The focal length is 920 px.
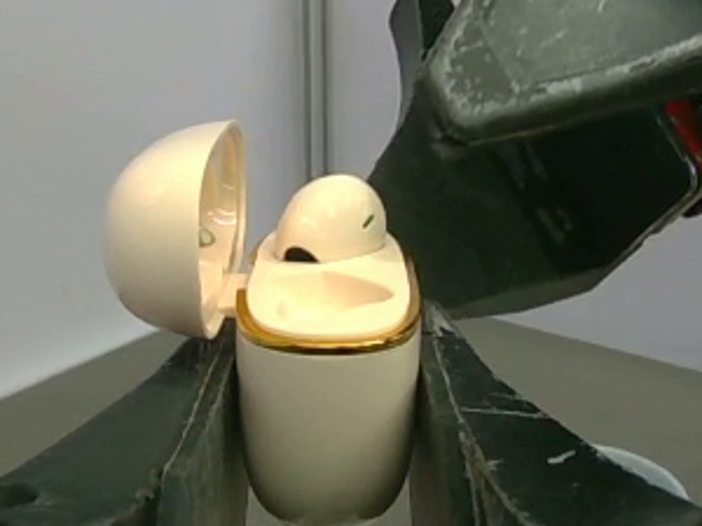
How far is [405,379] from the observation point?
0.121m

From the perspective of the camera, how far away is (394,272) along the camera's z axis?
12.9 centimetres

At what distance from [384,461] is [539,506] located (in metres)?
0.050

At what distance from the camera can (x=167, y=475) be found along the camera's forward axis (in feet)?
0.269

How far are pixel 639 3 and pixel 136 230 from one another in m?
0.085

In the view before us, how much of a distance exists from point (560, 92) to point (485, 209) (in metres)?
0.088

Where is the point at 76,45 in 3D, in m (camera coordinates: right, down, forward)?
(-0.245, -0.194, 0.796)

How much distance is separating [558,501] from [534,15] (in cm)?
8.3

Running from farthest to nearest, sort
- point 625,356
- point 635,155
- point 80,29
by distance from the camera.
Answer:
point 625,356 > point 80,29 > point 635,155

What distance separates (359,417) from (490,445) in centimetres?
3.0

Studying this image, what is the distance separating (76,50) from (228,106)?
0.207m

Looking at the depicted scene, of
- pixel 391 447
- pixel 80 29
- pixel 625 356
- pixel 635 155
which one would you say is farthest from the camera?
pixel 625 356

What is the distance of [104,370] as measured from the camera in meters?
0.825

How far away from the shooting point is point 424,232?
0.209 meters

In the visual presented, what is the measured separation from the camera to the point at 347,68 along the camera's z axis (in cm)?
103.7

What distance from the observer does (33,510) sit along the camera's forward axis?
0.070 metres

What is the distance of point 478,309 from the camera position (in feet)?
0.687

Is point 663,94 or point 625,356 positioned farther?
point 625,356

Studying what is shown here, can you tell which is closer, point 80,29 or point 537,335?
point 80,29

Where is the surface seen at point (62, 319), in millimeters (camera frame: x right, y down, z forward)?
(-269, 52, 845)

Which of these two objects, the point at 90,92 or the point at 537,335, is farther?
the point at 537,335

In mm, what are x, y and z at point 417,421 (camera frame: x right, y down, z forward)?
(9, 21, 123)

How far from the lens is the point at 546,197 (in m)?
0.224
